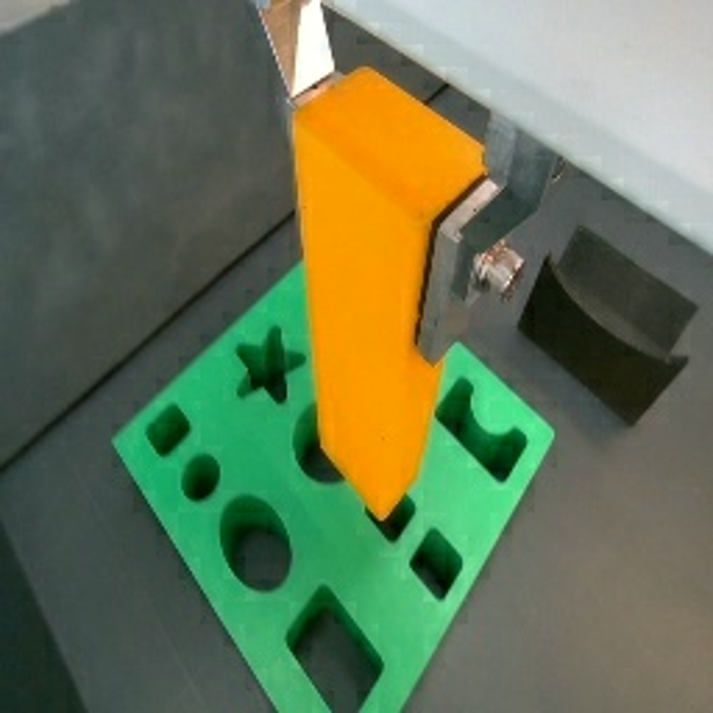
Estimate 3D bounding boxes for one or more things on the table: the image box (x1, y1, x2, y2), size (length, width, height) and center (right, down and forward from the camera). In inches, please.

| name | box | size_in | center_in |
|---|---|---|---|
| black curved block | [518, 228, 696, 423] | [4.6, 4.3, 2.4] | [9.2, -1.3, 15.9] |

